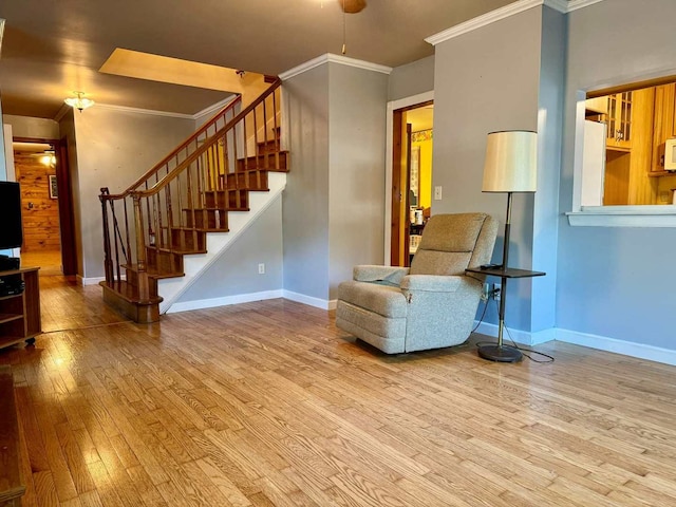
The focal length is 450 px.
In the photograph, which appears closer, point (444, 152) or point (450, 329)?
point (450, 329)

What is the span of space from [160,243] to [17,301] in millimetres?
1621

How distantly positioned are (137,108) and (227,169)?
242 centimetres

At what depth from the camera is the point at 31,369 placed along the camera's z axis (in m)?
2.90

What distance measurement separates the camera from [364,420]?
214cm

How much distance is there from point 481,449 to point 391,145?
3.51 meters

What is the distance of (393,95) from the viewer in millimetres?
4730

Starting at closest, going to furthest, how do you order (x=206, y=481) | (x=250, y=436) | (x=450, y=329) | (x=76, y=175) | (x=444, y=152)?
1. (x=206, y=481)
2. (x=250, y=436)
3. (x=450, y=329)
4. (x=444, y=152)
5. (x=76, y=175)

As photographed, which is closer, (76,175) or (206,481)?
(206,481)

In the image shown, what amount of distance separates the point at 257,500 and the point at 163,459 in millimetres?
505

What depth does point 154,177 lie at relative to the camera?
6.65m

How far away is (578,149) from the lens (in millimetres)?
3270

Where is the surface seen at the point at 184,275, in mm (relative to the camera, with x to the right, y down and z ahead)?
(-1484, 209, 4328)

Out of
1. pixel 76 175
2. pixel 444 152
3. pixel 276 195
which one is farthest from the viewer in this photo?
pixel 76 175

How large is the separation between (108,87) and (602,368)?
5.75 metres

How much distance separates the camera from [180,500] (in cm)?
156

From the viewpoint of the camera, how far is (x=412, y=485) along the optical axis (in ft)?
5.37

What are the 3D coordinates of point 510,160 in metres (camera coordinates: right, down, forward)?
(1.08, -0.59, 2.81)

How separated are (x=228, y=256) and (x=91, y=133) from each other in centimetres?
309

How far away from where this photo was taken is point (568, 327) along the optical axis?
3.39 meters

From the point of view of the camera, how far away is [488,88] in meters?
3.44

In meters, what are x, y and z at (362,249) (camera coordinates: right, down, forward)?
(0.26, -0.04, 4.78)

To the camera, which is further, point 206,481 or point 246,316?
point 246,316
